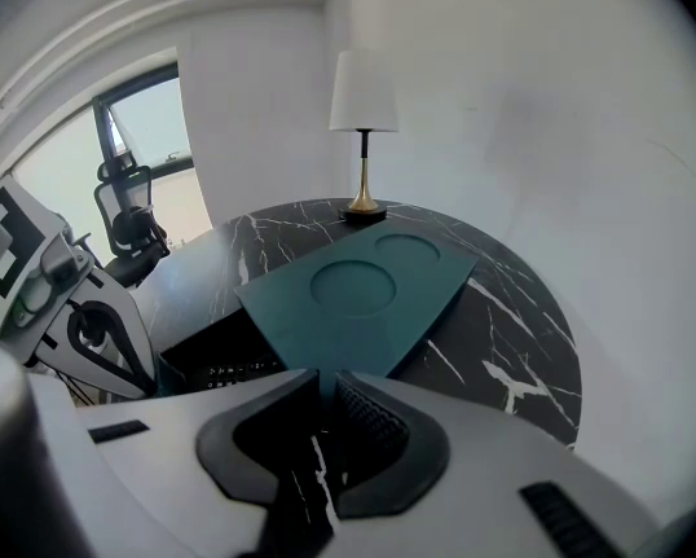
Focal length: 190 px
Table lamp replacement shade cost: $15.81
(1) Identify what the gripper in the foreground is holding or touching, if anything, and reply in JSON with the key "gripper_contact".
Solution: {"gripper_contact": "flat teal panel with two round recesses"}
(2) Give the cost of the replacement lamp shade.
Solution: $15.81
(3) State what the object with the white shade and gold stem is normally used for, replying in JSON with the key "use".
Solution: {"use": "lighting a room or table"}
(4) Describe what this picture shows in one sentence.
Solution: A robot gripper reaches over a round black marble-patterned table with a teal panel and a lamp on it, with an office chair near a window in the background.
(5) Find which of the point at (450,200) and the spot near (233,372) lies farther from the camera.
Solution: point at (450,200)
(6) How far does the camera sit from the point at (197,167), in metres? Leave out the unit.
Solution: 1.132
